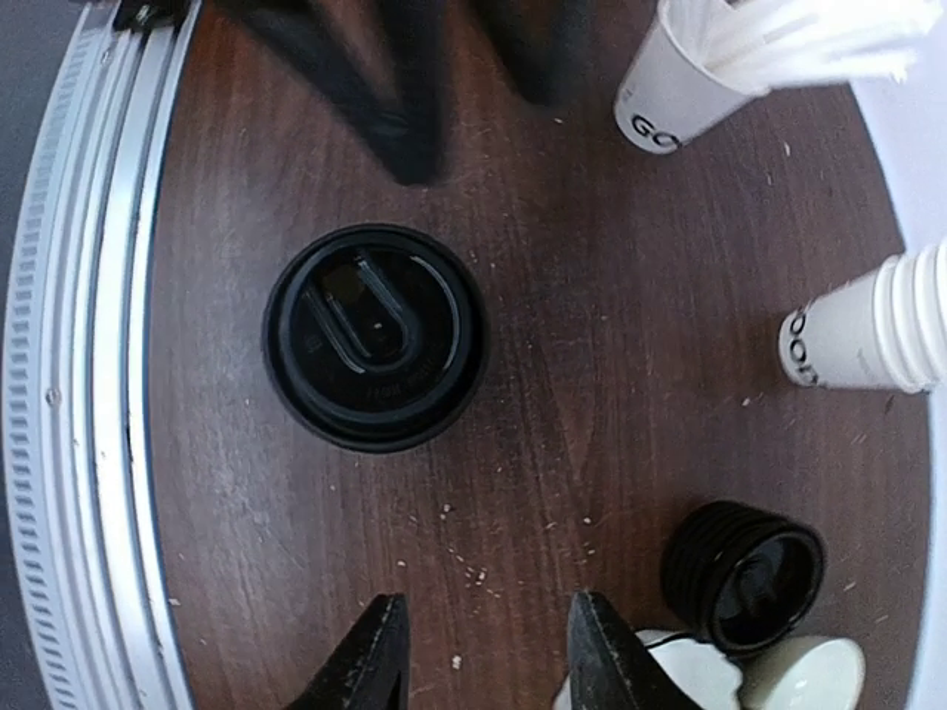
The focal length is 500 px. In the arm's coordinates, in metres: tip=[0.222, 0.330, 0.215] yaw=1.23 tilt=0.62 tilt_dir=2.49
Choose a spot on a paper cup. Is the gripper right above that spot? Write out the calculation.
Paper cup: pixel (672, 99)
Going straight down, the gripper lands at: (417, 503)
Gap right in the picture ≈ 0.155 m
Gap up in the picture ≈ 0.247 m
Picture right, in the arm's axes = (cos(yaw), sin(yaw)) = (cos(1.23), sin(1.23)) = (0.334, 0.942)
Picture up, in the arm's axes = (-sin(yaw), cos(yaw)) = (-0.942, 0.334)
Move = gap right × picture right + gap up × picture up = 0.155 × (0.334, 0.942) + 0.247 × (-0.942, 0.334) = (-0.181, 0.229) m
Target = tip + move = (0.222, 0.330) + (-0.181, 0.229) = (0.041, 0.559) m
Length of the move = √((-0.181)² + 0.229²) = 0.292 m
Lined up (within 0.02 m)? 0.292 ≥ 0.02, so no
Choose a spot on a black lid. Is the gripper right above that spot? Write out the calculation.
Black lid: pixel (376, 321)
Going straight down, the gripper lands at: (417, 503)
Gap right in the picture ≈ -0.022 m
Gap up in the picture ≈ 0.080 m
Picture right, in the arm's axes = (cos(yaw), sin(yaw)) = (cos(1.23), sin(1.23)) = (0.334, 0.942)
Picture up, in the arm's axes = (-sin(yaw), cos(yaw)) = (-0.942, 0.334)
Move = gap right × picture right + gap up × picture up = -0.022 × (0.334, 0.942) + 0.080 × (-0.942, 0.334) = (-0.083, 0.006) m
Target = tip + move = (0.222, 0.330) + (-0.083, 0.006) = (0.139, 0.336) m
Length of the move = √((-0.083)² + 0.006²) = 0.083 m
Lined up (within 0.02 m)? 0.083 ≥ 0.02, so no
